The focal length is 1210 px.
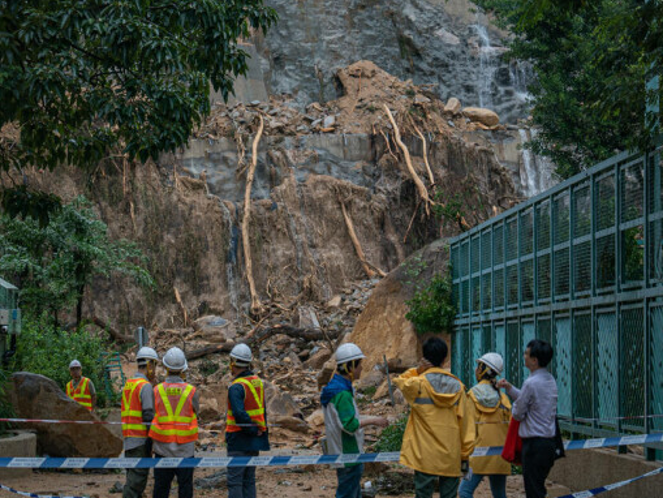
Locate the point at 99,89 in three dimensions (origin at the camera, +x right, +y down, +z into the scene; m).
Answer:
(-3.21, -2.21, 16.57)

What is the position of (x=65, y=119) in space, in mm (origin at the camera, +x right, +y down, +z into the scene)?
(-3839, -1870, 17265)

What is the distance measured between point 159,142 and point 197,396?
9422 millimetres

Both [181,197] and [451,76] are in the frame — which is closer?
[181,197]

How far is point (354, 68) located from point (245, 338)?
19.7 m

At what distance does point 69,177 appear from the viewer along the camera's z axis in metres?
39.1

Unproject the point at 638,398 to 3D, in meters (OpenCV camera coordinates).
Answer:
(3.01, 1.46, 12.12)

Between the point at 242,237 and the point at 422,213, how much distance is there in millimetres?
6426

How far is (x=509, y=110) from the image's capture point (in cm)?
5288

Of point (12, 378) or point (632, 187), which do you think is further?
point (12, 378)

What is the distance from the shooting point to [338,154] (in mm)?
43859

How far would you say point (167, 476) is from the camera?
11.6 meters

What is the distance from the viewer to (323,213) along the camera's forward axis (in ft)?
134

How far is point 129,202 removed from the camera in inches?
1517

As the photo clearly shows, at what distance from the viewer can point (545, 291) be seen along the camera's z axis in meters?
16.4

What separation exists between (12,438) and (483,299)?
8.71 meters

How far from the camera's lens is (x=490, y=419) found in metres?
10.3

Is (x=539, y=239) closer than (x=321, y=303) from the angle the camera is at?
Yes

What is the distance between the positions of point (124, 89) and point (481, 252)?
7.58 m

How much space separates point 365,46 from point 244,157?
12.8 meters

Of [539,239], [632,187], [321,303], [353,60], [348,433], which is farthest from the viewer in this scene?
[353,60]

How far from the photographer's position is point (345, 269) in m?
39.9

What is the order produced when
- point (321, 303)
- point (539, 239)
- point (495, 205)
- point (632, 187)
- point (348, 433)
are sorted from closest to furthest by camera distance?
point (348, 433), point (632, 187), point (539, 239), point (321, 303), point (495, 205)
